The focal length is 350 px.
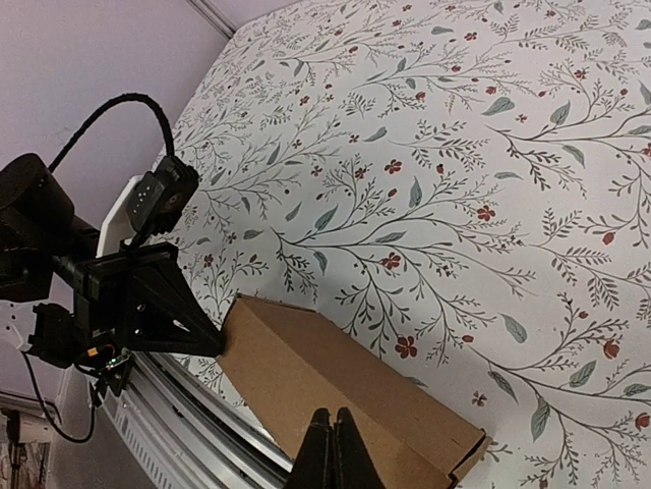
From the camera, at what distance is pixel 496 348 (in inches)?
8.51

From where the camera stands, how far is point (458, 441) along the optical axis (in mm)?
161

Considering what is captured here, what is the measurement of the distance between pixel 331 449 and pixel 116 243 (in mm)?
219

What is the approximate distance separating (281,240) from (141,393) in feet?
0.980

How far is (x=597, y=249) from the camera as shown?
19.9cm

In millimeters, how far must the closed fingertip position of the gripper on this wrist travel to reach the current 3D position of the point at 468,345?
170

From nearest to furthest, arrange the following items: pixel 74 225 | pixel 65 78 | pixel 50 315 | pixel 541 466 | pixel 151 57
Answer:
pixel 541 466, pixel 74 225, pixel 50 315, pixel 65 78, pixel 151 57

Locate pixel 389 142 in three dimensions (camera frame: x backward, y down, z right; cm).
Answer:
(-34.1, -10.2, 6.3)

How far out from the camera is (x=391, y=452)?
138 millimetres

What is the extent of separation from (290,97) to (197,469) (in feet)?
1.627

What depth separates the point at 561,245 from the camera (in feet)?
0.706

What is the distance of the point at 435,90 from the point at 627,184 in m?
0.215

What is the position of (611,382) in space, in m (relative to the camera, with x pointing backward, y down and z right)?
(-0.162, 0.092, 0.187)

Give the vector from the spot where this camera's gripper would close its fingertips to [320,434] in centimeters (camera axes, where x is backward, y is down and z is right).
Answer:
(1.4, -0.4, -0.3)

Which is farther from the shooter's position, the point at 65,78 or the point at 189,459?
the point at 65,78

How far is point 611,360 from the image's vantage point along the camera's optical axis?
0.548 ft

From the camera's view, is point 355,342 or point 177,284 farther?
point 355,342

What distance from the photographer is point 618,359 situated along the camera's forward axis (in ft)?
0.539

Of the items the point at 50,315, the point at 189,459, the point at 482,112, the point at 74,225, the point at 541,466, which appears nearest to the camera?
the point at 541,466

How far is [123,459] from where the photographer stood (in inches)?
14.84

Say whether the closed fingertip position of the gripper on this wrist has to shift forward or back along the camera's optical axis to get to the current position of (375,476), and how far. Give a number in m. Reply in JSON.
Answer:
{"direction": "back", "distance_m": 0.030}

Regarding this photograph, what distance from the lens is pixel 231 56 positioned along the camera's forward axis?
68.4 cm

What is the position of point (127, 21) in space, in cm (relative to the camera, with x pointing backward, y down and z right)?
(-57.8, -49.1, -44.5)

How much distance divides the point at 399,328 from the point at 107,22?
80.7cm

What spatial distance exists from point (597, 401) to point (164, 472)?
447 mm

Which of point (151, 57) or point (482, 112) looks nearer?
point (482, 112)

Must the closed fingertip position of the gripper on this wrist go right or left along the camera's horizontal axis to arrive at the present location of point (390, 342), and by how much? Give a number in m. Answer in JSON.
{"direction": "right", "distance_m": 0.048}
